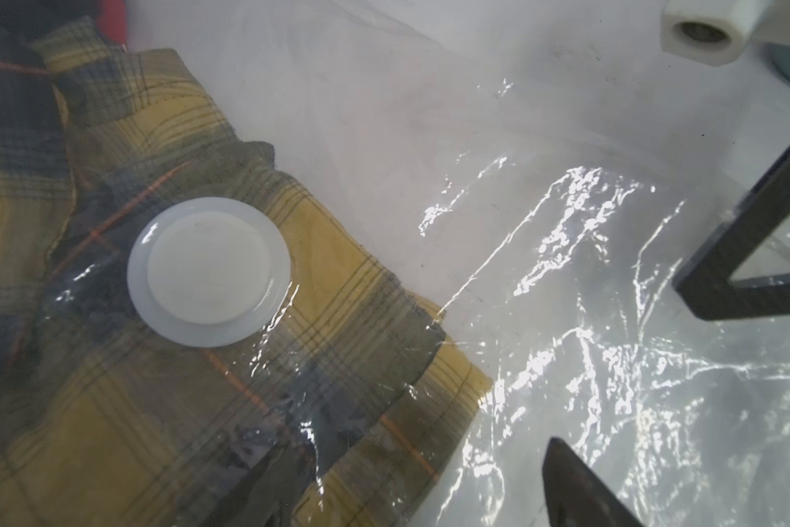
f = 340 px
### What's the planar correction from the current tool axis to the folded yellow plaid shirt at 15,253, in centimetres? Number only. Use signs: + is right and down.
-14.2, -2.6

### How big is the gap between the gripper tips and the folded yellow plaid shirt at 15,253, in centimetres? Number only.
15.3

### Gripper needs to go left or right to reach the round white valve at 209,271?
left

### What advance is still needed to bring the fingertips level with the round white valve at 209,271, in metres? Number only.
0.058

